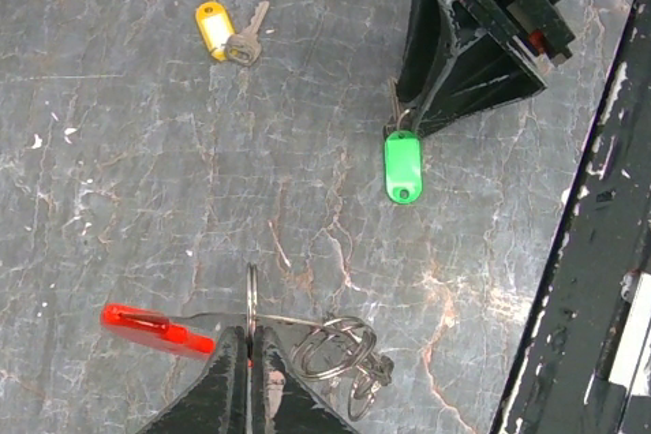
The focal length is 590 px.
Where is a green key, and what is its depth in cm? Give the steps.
Location: (403, 145)
Opposite edges: (403, 131), (403, 202)
Apparent size = 202 - 131 = 71 px
True size ≈ 4.6 cm
Depth = focal length * true size / apparent size = 590 * 4.6 / 71 = 38.2 cm
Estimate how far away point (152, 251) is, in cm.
39.2
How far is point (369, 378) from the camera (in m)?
0.359
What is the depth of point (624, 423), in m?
0.333
